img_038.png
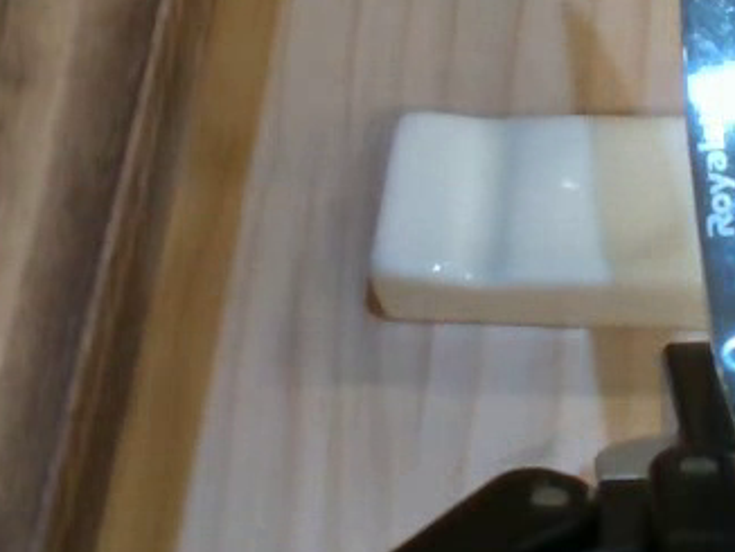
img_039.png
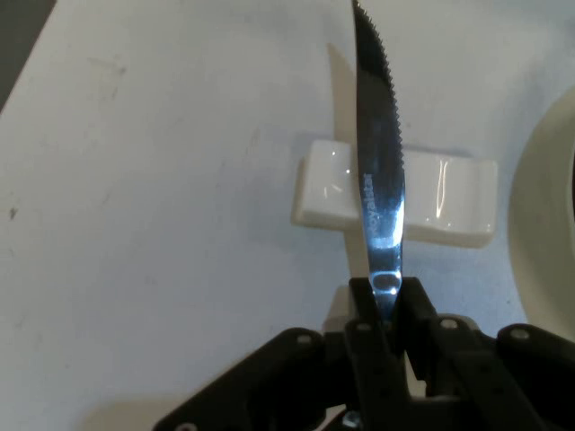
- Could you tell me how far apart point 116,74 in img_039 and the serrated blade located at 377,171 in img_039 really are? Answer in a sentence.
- The actual distance between point 116,74 in img_039 and the serrated blade located at 377,171 in img_039 is close to 0.135 metres.
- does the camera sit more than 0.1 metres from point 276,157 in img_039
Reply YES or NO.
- YES
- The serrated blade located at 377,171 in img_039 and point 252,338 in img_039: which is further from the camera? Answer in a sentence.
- Of the serrated blade located at 377,171 in img_039 and point 252,338 in img_039, the more remote from the camera is point 252,338 in img_039.
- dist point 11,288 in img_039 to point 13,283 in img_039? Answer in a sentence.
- The distance separating point 11,288 in img_039 and point 13,283 in img_039 is roughly 0.002 metres.
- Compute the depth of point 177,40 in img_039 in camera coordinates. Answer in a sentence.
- The camera's distance to point 177,40 in img_039 comes out to 0.250 metres.
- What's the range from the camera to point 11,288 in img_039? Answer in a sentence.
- The distance from the camera to point 11,288 in img_039 is 0.220 metres.
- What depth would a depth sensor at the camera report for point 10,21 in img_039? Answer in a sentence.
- Looking through the camera, point 10,21 in img_039 is about 0.261 metres away.
